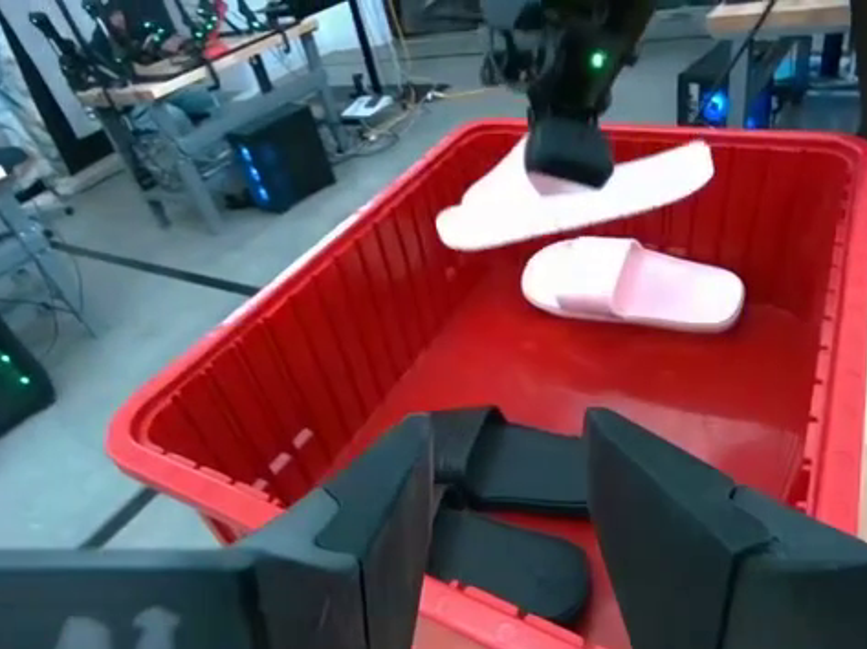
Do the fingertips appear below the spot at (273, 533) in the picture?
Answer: no
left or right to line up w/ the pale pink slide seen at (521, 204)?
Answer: right
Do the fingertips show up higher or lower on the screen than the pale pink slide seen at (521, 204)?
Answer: lower
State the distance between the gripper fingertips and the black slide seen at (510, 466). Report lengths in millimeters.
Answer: 438 mm
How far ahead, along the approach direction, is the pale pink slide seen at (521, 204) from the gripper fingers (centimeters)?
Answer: 41.8 cm
